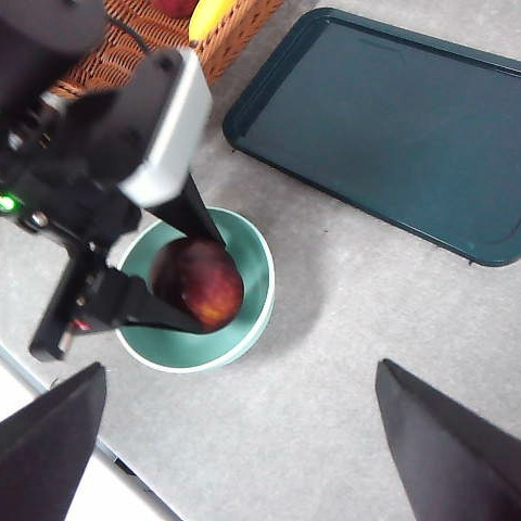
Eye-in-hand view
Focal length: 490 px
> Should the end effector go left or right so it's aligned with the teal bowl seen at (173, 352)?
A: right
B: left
B
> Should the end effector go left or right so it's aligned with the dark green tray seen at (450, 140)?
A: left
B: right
B
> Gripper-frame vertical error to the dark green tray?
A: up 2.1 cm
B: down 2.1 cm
A
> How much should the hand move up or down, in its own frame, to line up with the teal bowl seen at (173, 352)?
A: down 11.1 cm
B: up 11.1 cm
A
